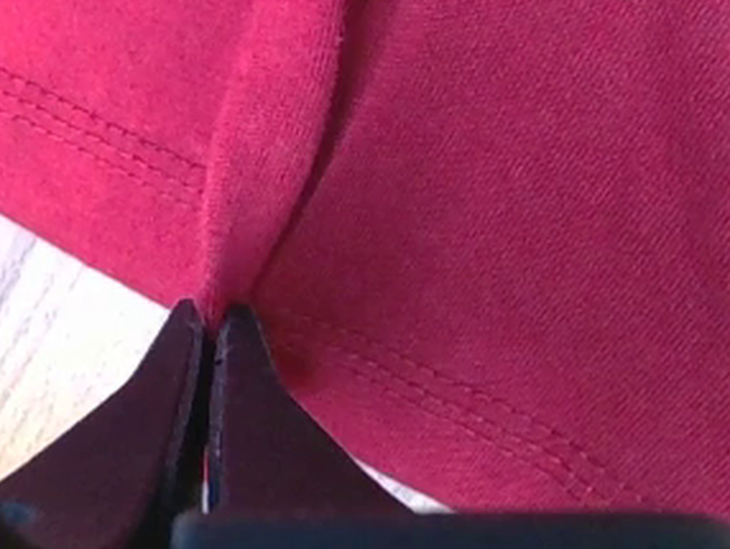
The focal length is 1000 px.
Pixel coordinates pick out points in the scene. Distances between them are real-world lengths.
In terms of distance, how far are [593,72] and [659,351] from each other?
0.135ft

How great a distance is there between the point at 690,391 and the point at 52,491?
0.329ft

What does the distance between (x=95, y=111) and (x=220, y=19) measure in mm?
29

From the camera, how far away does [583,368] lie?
0.154 meters

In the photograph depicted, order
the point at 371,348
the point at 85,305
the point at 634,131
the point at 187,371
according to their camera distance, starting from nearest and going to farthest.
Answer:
the point at 187,371, the point at 634,131, the point at 371,348, the point at 85,305

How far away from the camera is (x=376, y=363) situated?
16.4 centimetres

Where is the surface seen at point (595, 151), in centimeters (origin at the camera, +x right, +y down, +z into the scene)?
(3.2, -1.7, 14.2)

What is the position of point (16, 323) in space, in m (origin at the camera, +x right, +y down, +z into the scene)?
(-0.069, 0.010, 0.192)

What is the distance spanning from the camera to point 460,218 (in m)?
0.151

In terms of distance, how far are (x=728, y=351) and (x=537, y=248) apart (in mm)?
29

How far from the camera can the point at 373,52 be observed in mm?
145

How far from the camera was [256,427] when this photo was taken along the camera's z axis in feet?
0.315

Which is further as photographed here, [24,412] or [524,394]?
[24,412]

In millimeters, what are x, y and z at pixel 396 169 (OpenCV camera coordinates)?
(5, -16, 151)

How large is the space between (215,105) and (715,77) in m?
0.072

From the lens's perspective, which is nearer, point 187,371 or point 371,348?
point 187,371

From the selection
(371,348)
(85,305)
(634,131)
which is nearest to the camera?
(634,131)

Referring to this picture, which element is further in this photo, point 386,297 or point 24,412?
point 24,412

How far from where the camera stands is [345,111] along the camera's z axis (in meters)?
0.150

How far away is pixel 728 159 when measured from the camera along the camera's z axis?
0.137 m

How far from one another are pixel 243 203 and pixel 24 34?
0.047 metres

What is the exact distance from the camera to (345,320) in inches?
6.45

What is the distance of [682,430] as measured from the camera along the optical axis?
152 mm
